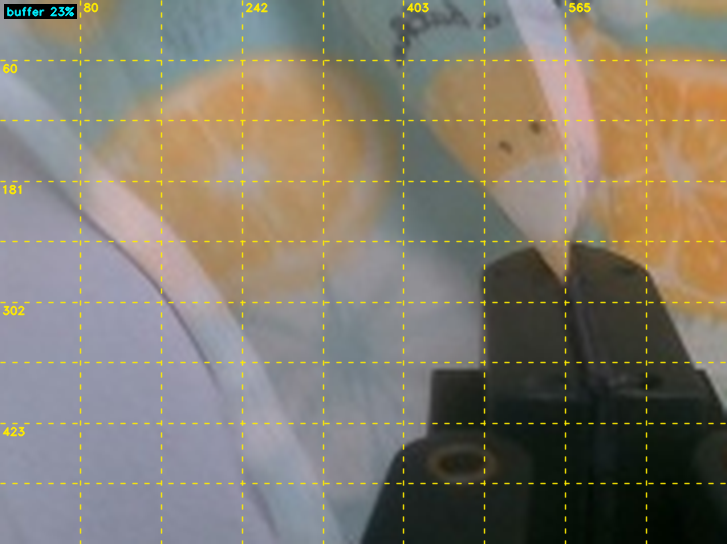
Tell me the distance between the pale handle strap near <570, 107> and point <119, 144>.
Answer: 0.079 m
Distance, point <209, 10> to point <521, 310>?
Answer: 0.100 m
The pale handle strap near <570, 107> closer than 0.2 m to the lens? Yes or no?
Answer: yes
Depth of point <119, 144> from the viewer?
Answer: 0.160 m
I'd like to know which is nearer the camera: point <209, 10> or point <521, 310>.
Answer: point <521, 310>
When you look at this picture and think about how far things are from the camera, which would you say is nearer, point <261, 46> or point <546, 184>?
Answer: point <546, 184>
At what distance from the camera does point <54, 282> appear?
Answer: 0.153 m
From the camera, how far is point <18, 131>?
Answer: 0.163 m
